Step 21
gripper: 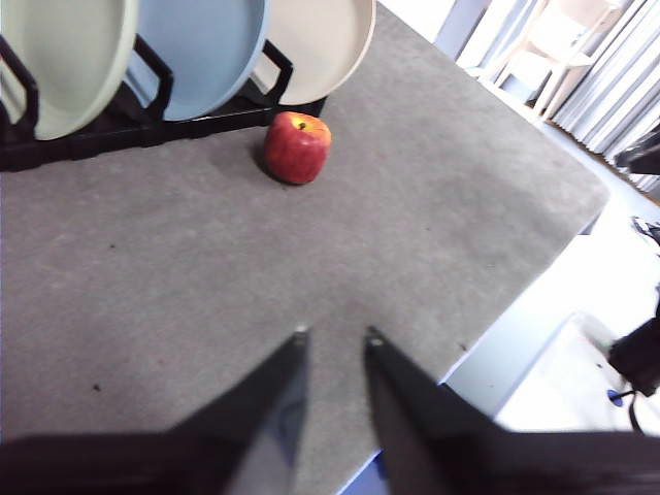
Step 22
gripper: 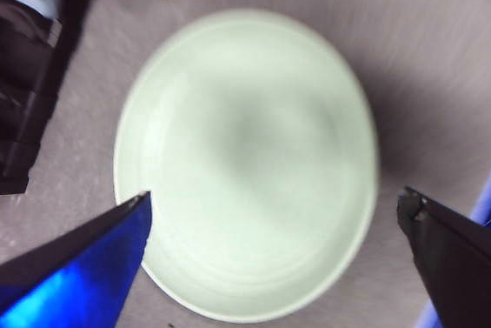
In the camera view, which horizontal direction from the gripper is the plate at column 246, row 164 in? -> left
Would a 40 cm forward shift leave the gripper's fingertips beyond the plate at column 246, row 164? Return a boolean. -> true
